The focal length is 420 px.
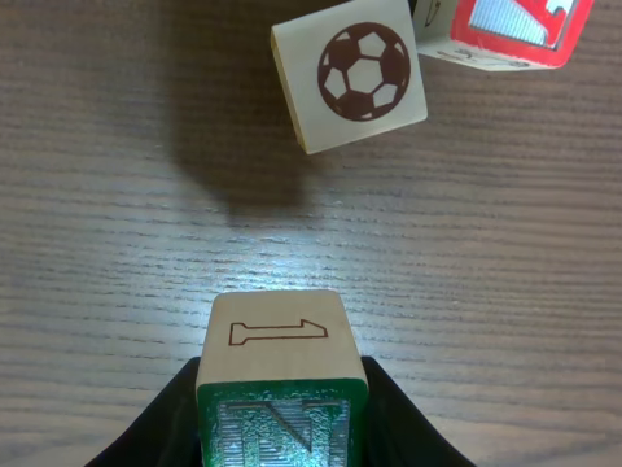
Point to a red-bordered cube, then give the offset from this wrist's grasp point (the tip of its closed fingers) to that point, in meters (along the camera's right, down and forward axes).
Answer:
(512, 30), offset (0.054, -0.079, 0.003)

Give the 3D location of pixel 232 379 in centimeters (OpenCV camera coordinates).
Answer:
(-1.3, 2.5, 7.0)

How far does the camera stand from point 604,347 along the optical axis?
6.72 inches

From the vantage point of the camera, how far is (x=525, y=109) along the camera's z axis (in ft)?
0.45

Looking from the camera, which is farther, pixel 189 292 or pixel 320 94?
pixel 189 292

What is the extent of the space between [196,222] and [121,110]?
41 mm

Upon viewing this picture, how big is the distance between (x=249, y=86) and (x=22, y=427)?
0.15m

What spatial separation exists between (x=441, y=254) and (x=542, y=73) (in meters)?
0.06

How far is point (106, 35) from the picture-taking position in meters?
0.11

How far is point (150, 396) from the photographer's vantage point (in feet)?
0.51

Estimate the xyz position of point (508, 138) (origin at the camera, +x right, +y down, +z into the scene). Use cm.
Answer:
(6.2, -3.0, 13.8)

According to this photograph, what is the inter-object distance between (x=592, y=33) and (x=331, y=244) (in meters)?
0.10

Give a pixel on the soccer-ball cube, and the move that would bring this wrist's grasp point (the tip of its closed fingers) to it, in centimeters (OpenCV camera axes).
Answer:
[349, 79], offset (1.8, -6.9, 0.2)

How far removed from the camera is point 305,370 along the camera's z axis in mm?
73

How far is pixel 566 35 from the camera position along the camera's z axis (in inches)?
3.93

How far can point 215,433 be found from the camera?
72 millimetres

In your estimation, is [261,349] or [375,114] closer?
[261,349]

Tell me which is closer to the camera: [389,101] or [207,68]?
[389,101]

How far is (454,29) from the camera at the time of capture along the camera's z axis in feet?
0.32
